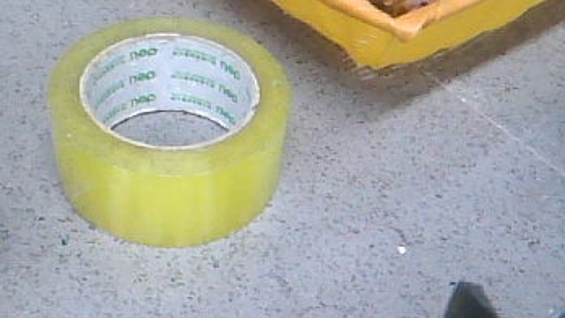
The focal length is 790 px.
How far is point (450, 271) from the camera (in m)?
0.365
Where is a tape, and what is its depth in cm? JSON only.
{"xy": [158, 195], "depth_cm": 33.9}
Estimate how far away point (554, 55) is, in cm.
48.4
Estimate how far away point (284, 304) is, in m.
0.347
